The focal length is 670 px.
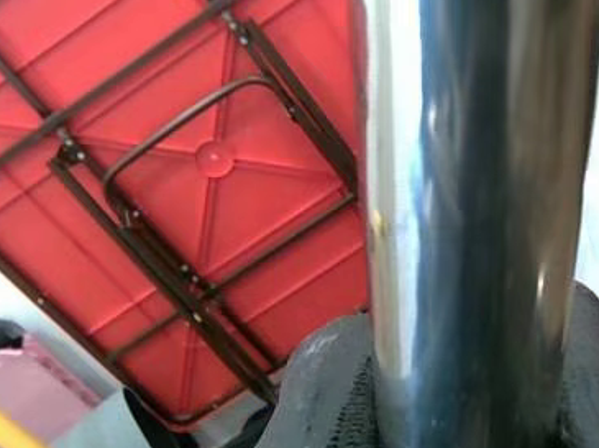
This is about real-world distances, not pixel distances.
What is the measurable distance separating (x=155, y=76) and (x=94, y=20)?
128 mm

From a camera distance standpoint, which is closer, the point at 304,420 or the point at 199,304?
the point at 304,420

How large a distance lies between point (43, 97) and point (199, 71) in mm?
264

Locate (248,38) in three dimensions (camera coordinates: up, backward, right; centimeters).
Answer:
(31.2, -111.8, -8.5)

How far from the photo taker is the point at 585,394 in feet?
0.215

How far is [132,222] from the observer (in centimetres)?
121.7

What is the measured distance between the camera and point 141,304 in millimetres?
1334

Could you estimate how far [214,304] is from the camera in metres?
1.315

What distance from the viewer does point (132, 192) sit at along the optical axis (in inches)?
48.78

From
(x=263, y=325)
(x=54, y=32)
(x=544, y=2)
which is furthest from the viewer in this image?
(x=263, y=325)

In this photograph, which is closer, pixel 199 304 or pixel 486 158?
pixel 486 158

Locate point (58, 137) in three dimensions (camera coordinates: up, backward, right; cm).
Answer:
(15.2, -119.7, -41.2)

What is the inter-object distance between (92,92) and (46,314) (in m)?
0.434

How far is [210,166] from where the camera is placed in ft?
4.009

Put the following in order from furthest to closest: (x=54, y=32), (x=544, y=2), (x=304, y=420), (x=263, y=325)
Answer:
(x=263, y=325) → (x=54, y=32) → (x=304, y=420) → (x=544, y=2)

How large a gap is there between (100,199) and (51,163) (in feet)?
0.326

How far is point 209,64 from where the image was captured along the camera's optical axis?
1.150 m

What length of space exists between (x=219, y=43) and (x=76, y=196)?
13.95 inches

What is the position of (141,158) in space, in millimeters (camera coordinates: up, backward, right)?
(118, -1213, -275)

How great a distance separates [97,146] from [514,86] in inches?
48.11

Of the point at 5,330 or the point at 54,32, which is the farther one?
the point at 5,330

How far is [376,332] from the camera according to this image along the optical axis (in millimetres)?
65

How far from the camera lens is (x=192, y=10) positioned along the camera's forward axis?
3.650 ft
